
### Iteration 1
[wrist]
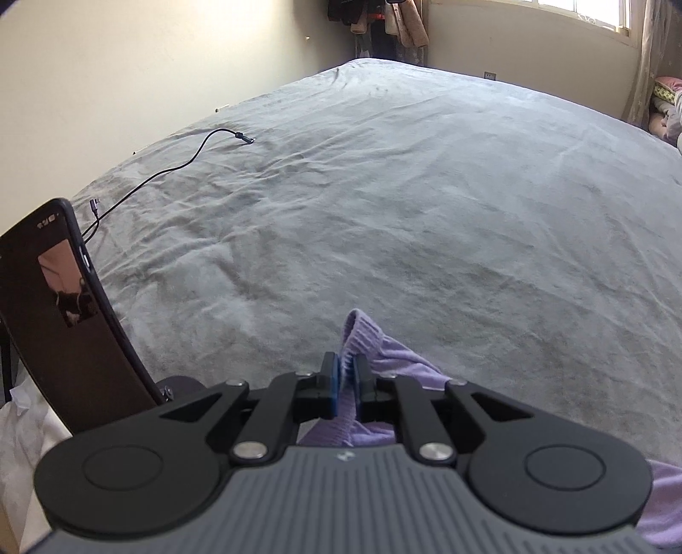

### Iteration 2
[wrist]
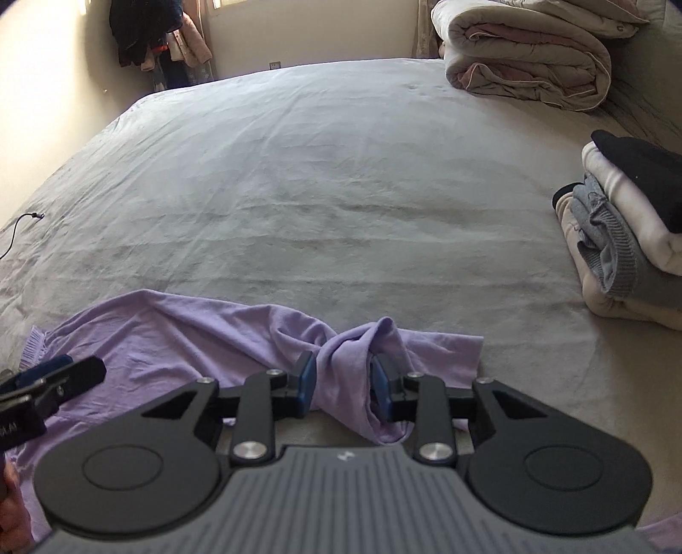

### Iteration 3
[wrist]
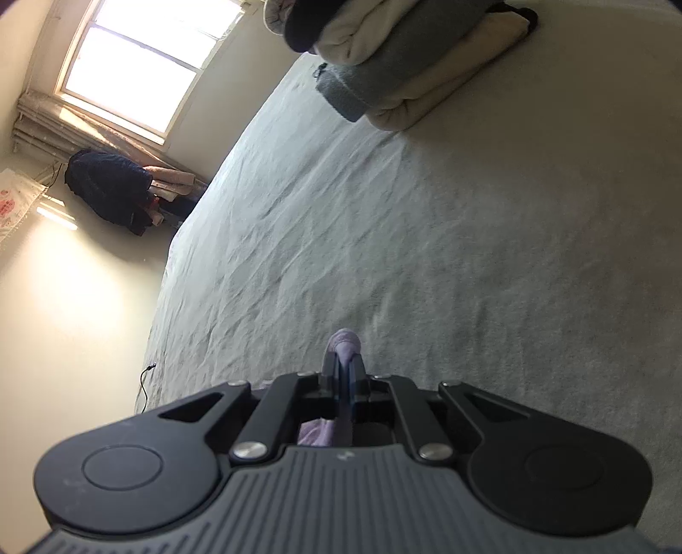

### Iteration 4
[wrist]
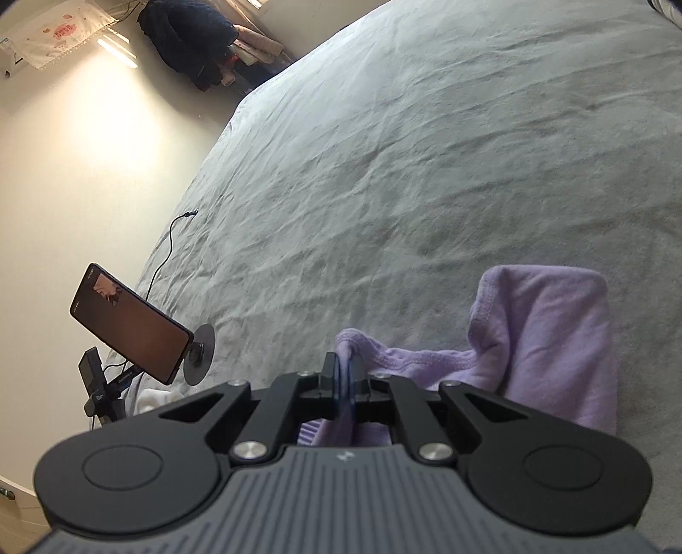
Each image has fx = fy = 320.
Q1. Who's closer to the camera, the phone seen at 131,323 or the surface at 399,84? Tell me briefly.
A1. the phone seen at 131,323

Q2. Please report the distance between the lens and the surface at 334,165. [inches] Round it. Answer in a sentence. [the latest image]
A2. It's about 15 in away.

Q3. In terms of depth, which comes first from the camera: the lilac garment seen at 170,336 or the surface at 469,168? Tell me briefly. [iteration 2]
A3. Looks like the lilac garment seen at 170,336.

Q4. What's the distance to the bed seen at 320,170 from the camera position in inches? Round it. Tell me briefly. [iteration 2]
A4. 17 in.

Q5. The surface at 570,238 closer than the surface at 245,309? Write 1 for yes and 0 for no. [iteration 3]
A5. 1

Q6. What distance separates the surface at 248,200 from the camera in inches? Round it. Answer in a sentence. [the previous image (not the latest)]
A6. I'd say 25 in.

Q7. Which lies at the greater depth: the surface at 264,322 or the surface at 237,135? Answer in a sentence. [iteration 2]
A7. It would be the surface at 237,135.

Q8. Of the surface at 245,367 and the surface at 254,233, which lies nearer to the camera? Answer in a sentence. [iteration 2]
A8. The surface at 245,367 is nearer.

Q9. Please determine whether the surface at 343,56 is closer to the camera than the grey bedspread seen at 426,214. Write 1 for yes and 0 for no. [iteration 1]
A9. 0

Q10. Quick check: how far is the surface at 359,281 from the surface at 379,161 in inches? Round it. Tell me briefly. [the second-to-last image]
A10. Approximately 5 in.

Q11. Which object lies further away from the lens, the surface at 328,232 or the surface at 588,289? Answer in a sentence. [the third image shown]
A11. It's the surface at 328,232.

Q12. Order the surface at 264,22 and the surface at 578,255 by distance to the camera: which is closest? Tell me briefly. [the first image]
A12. Should be the surface at 578,255.

